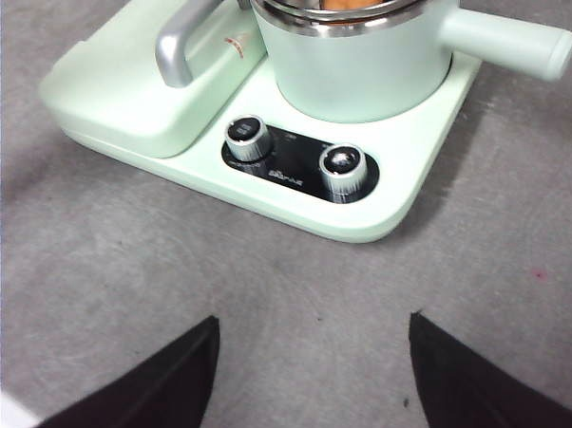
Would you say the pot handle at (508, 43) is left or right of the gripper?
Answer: Right.
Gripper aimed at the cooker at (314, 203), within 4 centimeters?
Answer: Yes.
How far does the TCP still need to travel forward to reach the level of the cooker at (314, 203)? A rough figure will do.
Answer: 19 centimeters.
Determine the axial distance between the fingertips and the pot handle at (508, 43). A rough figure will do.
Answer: 20 centimeters.
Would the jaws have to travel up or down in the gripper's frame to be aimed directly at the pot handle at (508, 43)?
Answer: Up.
